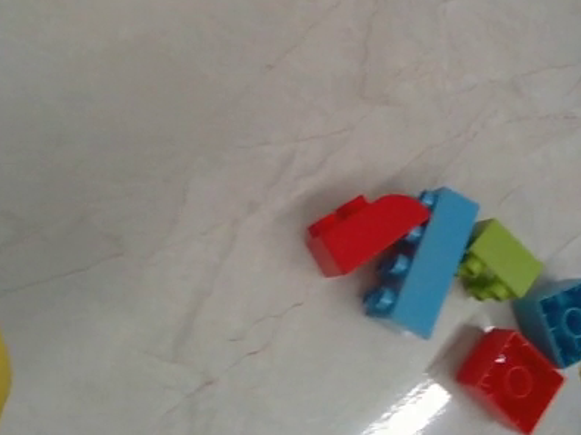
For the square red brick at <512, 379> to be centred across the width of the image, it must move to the left.
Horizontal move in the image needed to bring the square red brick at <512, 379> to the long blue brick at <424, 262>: left.
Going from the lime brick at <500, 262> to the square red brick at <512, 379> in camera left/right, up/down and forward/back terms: 0.4 cm to the right, 5.0 cm down and 0.4 cm back.
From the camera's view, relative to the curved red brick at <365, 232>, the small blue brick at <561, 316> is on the right.
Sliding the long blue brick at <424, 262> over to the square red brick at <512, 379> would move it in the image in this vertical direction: down.
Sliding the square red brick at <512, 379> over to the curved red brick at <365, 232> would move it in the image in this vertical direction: up.
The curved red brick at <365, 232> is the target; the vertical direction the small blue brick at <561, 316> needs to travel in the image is up.
